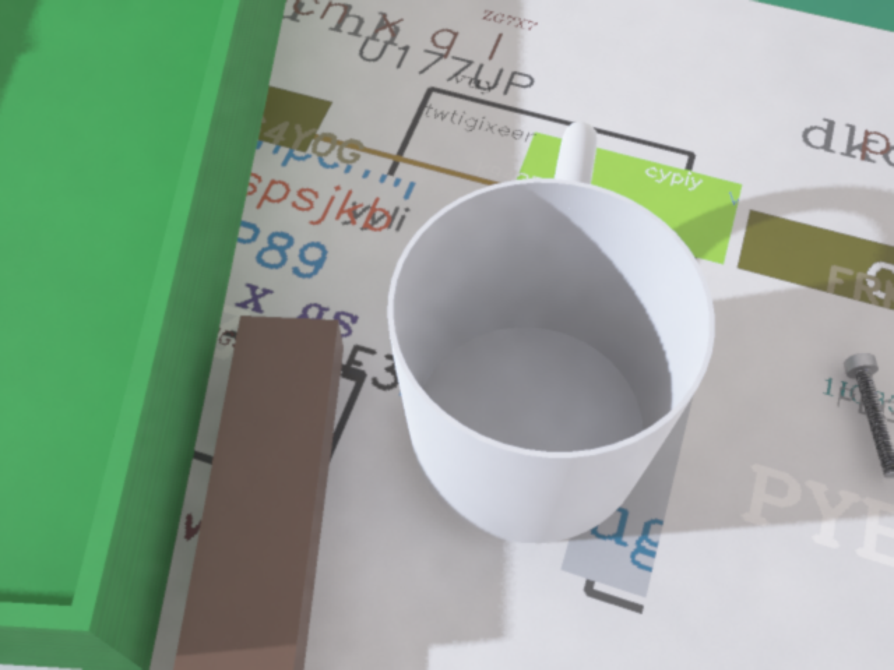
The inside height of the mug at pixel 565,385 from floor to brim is 69 mm.
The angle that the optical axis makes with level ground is 60°.
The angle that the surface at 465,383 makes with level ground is 0°.
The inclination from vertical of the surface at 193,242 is 0°.
